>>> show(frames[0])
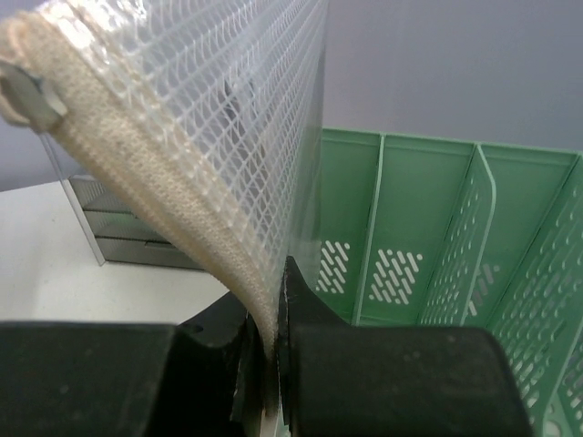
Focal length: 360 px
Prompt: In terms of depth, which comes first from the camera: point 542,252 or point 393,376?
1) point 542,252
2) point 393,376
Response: 2) point 393,376

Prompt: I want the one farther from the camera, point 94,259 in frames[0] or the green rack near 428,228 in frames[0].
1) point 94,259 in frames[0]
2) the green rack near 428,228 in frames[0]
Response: 1) point 94,259 in frames[0]

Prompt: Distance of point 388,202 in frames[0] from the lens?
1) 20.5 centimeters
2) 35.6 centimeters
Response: 2) 35.6 centimeters

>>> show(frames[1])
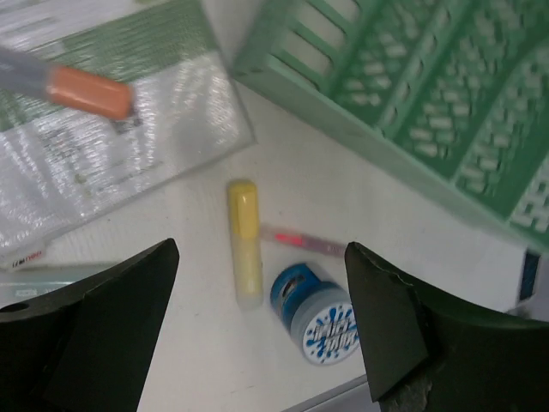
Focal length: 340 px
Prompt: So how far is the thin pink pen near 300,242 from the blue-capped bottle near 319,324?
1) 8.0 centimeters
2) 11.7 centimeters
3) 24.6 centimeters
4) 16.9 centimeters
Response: 1) 8.0 centimeters

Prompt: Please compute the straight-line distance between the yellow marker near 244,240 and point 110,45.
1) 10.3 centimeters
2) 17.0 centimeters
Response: 2) 17.0 centimeters

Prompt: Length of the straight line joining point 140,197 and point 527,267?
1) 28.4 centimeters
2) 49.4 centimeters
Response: 2) 49.4 centimeters

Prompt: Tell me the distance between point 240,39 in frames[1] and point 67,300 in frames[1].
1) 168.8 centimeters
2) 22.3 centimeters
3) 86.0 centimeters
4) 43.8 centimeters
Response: 2) 22.3 centimeters

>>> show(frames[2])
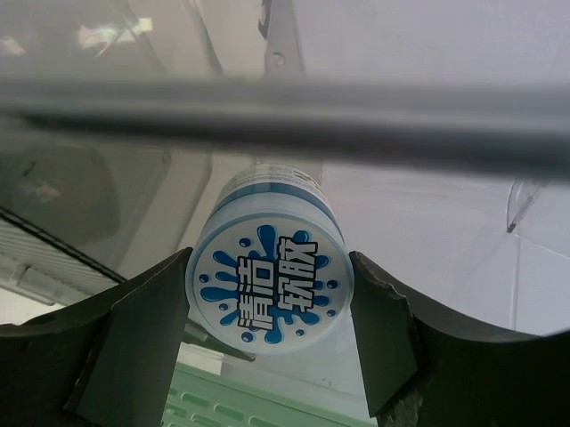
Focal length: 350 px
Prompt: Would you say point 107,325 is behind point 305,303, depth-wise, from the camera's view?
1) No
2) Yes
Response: 1) No

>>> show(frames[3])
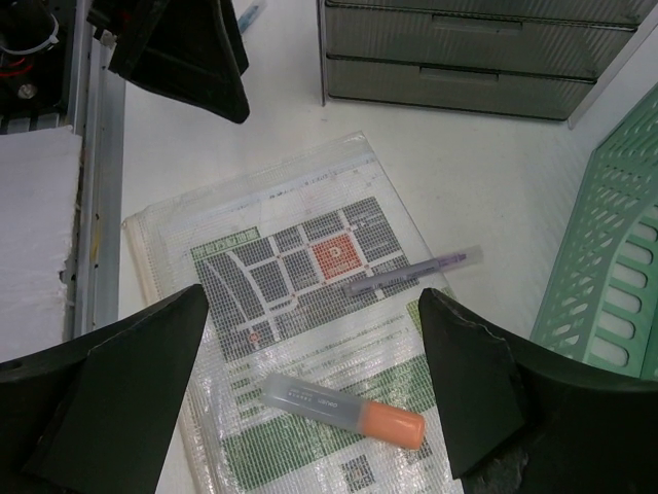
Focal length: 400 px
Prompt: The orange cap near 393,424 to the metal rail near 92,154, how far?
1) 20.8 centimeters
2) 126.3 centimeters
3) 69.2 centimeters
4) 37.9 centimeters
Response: 4) 37.9 centimeters

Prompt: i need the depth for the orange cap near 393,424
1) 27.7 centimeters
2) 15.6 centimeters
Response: 1) 27.7 centimeters

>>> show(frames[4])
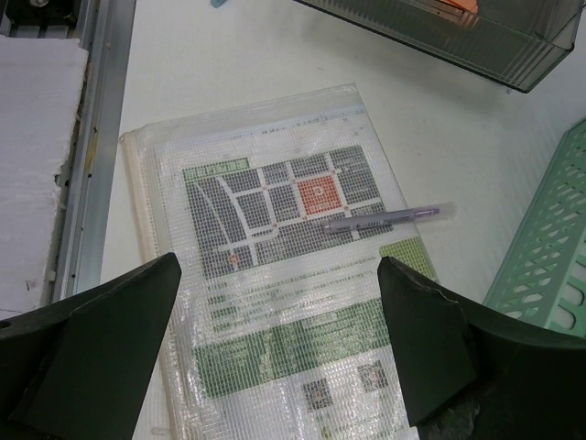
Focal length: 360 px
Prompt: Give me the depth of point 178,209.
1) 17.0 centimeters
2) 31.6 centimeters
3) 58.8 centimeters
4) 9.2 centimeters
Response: 2) 31.6 centimeters

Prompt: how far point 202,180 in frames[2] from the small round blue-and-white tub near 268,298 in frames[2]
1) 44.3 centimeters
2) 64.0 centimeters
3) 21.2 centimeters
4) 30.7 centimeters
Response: 4) 30.7 centimeters

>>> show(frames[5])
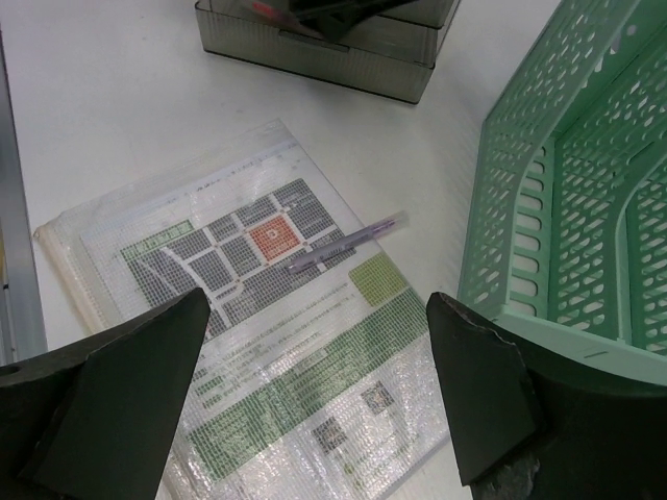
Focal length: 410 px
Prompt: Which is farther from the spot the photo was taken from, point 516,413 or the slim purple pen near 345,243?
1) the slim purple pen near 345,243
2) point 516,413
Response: 1) the slim purple pen near 345,243

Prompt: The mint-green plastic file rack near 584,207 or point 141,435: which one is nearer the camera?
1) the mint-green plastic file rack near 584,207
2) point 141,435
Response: 2) point 141,435

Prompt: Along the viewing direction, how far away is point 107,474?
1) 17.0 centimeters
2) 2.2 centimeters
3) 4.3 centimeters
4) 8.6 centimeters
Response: 4) 8.6 centimeters

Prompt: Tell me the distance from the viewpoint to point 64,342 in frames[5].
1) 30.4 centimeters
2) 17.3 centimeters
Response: 1) 30.4 centimeters

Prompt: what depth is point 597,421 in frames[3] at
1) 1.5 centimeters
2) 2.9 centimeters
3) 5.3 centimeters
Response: 3) 5.3 centimeters

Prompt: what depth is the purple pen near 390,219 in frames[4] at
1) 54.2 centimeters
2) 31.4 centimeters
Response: 2) 31.4 centimeters

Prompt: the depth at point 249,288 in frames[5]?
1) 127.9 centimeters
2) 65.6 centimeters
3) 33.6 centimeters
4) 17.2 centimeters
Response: 3) 33.6 centimeters

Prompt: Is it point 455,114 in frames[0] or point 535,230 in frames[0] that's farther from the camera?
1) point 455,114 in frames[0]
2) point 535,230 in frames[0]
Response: 1) point 455,114 in frames[0]

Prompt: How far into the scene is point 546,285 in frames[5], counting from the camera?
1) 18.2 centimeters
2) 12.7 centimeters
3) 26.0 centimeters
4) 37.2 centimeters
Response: 4) 37.2 centimeters

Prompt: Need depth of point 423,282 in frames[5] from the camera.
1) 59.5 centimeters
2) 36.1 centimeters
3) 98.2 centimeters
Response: 2) 36.1 centimeters

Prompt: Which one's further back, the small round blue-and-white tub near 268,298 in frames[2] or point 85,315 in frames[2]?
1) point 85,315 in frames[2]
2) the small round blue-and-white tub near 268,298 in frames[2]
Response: 2) the small round blue-and-white tub near 268,298 in frames[2]

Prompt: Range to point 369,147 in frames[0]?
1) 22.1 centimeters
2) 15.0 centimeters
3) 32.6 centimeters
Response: 3) 32.6 centimeters

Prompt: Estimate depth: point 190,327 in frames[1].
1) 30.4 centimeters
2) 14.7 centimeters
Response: 1) 30.4 centimeters

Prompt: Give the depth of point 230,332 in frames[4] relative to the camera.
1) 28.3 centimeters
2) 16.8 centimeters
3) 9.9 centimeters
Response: 1) 28.3 centimeters

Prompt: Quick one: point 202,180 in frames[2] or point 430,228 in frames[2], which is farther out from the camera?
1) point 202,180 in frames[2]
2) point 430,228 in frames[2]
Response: 1) point 202,180 in frames[2]

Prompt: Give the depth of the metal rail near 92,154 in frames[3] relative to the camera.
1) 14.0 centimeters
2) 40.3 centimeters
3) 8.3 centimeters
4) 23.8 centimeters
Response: 2) 40.3 centimeters

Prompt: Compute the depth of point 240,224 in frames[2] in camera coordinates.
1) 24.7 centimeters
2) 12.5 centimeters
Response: 2) 12.5 centimeters

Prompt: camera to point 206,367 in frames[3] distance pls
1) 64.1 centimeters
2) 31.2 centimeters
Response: 2) 31.2 centimeters

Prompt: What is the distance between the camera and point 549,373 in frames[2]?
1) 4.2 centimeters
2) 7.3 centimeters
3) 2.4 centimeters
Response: 1) 4.2 centimeters

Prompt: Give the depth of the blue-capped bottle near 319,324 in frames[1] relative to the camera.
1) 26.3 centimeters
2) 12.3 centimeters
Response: 1) 26.3 centimeters

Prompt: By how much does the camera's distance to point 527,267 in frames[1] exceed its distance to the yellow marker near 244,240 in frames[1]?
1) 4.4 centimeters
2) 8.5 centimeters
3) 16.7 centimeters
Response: 3) 16.7 centimeters

